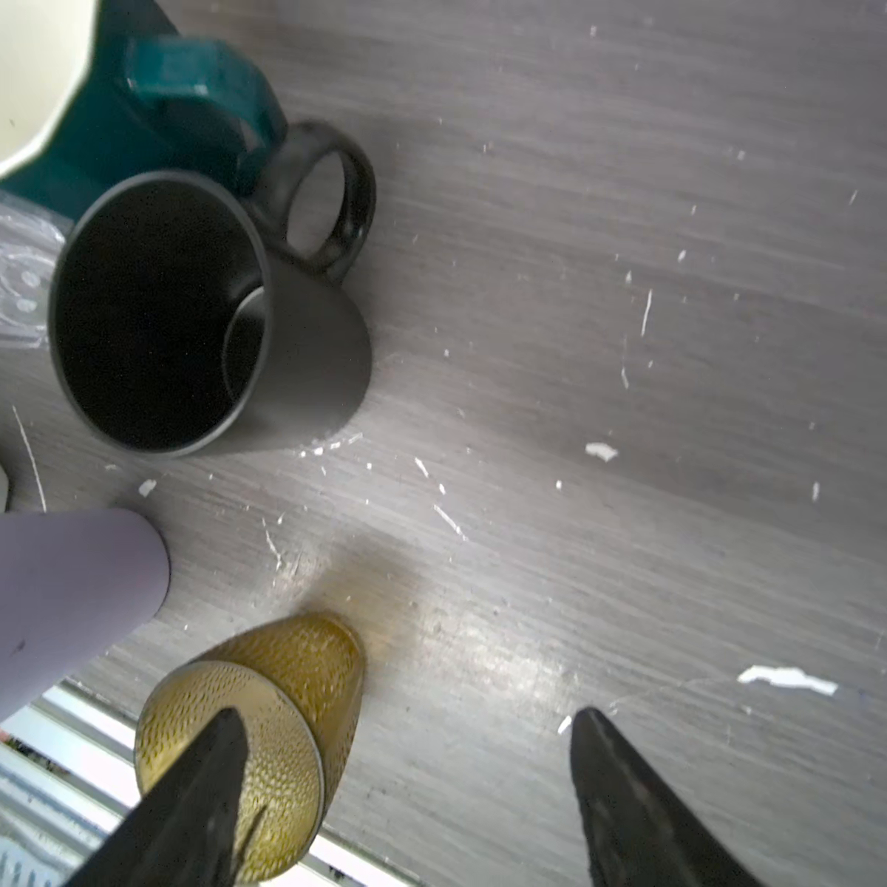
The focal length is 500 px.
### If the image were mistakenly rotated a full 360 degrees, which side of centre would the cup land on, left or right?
Left.

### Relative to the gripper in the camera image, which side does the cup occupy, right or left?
Left.

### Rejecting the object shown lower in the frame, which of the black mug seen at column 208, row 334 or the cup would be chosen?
The cup.

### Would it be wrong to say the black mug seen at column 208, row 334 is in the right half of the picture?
Yes.

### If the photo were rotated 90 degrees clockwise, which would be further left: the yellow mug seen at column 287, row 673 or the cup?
The yellow mug.

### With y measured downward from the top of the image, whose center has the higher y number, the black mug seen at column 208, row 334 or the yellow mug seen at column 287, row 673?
The yellow mug.

